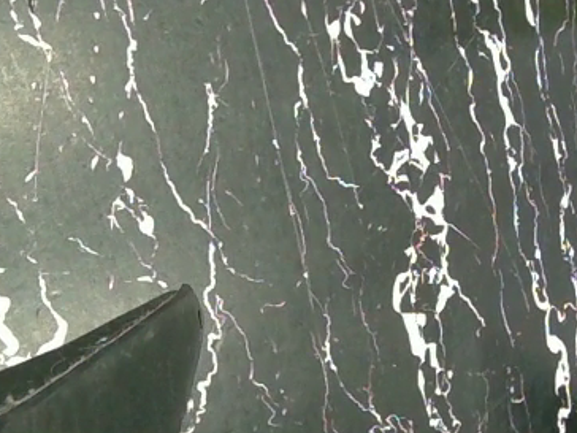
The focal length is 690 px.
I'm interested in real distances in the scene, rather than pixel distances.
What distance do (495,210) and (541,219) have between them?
0.060m

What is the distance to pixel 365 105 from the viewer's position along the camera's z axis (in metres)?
0.334

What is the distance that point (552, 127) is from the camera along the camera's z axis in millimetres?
467

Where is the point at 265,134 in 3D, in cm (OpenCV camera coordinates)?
(-0.8, -3.4, 29.3)

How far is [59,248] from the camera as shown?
23.6cm

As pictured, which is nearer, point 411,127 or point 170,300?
point 170,300

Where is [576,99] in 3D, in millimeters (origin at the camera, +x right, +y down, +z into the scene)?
(219, -90, 494)

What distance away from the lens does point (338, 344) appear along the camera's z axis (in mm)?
320

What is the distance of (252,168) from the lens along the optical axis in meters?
0.288

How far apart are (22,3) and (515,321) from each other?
33.3cm

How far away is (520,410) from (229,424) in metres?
0.238

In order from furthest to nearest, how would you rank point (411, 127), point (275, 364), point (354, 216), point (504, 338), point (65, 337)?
point (504, 338), point (411, 127), point (354, 216), point (275, 364), point (65, 337)

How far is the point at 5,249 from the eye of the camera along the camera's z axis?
22.6cm

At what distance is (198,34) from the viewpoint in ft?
0.891

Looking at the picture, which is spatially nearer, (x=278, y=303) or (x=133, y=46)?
(x=133, y=46)

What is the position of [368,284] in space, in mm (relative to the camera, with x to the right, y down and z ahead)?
(40, 33, 335)

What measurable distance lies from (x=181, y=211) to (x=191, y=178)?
0.044ft

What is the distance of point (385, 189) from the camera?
13.57 inches

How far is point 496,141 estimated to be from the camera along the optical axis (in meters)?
0.415

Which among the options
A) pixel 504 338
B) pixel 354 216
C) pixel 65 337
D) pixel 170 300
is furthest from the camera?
pixel 504 338

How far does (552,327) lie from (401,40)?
9.51 inches

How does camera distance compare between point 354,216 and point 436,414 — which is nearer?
point 354,216

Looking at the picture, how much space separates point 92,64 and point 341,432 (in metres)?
0.193
